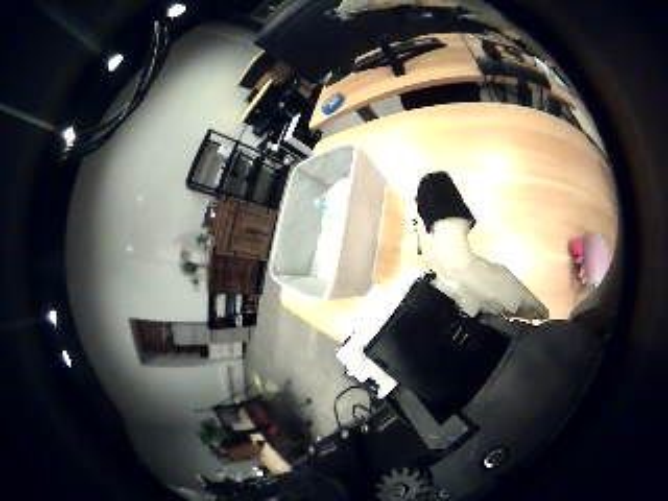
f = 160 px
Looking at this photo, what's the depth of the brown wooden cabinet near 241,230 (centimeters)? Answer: About 206.5cm
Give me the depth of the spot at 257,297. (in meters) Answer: About 2.534m
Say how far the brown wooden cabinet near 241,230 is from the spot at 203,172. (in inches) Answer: About 44.1in
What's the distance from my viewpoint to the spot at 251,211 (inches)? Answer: About 84.4in
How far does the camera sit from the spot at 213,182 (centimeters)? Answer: About 195.5cm
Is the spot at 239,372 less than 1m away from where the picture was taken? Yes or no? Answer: No
